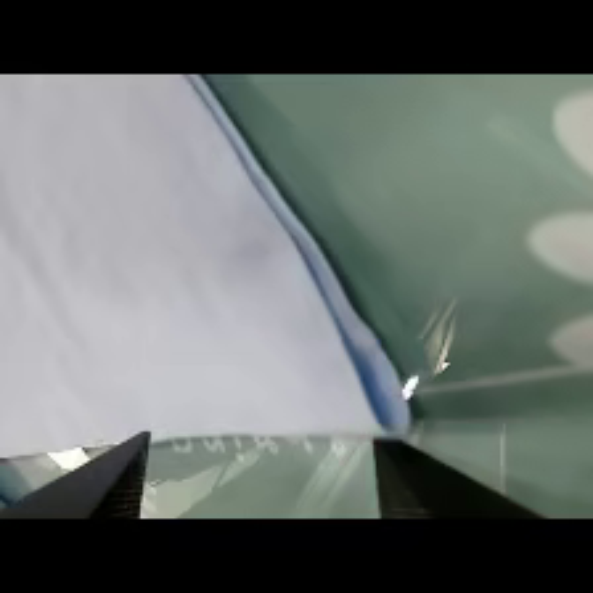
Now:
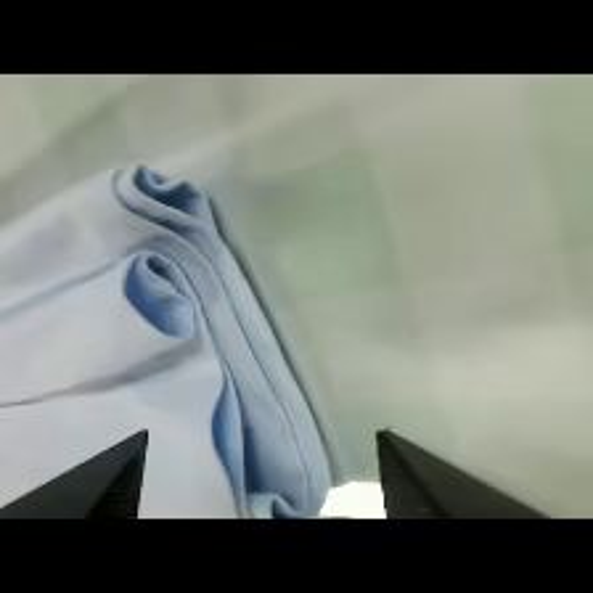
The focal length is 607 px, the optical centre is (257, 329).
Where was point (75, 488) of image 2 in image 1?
on the gripper
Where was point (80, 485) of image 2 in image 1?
on the gripper
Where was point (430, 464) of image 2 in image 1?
on the gripper
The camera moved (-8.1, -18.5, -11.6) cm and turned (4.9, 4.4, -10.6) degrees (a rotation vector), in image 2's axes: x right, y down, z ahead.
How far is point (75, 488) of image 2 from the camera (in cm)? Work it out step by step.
Same point in image 1: it moves with the camera, so can't triangulate
Depth by eye ≈ 14.7 cm
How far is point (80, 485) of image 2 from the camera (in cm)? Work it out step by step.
Same point in image 1: it moves with the camera, so can't triangulate
Depth by eye ≈ 14.9 cm
